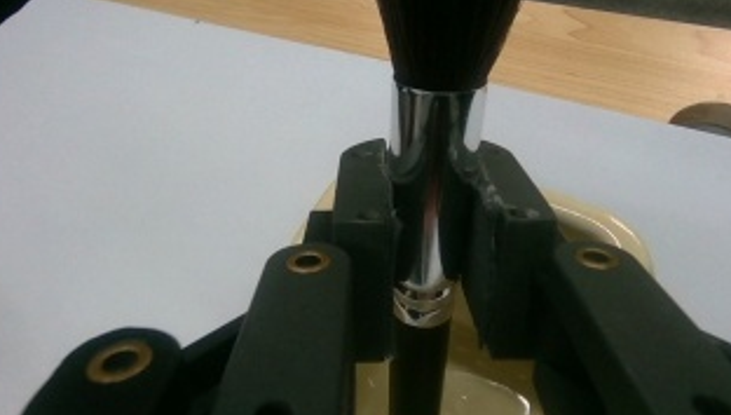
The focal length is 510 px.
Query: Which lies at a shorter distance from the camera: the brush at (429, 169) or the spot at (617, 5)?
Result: the brush at (429, 169)
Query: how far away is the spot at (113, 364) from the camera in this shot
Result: 6.3 centimeters
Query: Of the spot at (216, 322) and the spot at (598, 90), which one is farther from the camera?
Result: the spot at (598, 90)
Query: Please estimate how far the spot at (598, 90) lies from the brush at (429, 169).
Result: 24.8 centimeters
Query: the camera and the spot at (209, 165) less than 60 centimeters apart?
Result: yes
